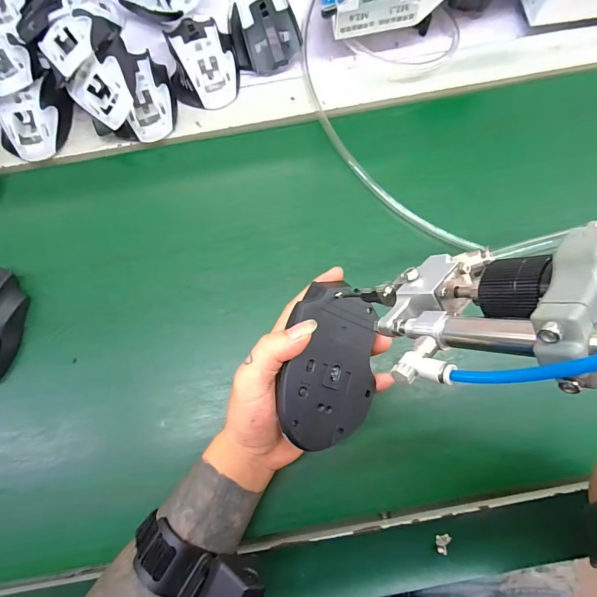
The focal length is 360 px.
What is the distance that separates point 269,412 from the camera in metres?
0.234

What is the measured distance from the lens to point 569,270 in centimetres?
12.2

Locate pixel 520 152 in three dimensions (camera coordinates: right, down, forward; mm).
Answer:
(280, -182, 509)

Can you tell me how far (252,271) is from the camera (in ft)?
1.216

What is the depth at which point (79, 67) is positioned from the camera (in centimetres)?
36.0

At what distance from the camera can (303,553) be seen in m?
0.286

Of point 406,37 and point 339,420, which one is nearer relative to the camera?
point 339,420

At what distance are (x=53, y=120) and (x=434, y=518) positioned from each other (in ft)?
1.742

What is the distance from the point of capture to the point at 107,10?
1.442 feet

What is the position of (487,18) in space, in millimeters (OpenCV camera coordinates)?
(212, -315, 466)

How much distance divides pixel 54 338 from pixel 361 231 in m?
0.321

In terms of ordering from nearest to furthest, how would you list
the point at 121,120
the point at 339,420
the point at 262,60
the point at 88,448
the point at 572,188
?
1. the point at 339,420
2. the point at 88,448
3. the point at 121,120
4. the point at 262,60
5. the point at 572,188

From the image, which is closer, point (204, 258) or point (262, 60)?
point (204, 258)

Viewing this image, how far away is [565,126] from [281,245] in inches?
15.07

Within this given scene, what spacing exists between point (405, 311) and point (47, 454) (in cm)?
33.4

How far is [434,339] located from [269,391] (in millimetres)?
116

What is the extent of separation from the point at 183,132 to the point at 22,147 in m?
0.169

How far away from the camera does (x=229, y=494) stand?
245 mm

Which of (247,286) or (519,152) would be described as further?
(519,152)

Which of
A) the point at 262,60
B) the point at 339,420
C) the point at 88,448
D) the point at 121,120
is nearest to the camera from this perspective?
the point at 339,420

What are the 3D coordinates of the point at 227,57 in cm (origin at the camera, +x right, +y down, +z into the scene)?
(-7.8, -25.3, 40.9)

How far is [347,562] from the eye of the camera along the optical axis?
287mm

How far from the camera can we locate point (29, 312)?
0.340 meters
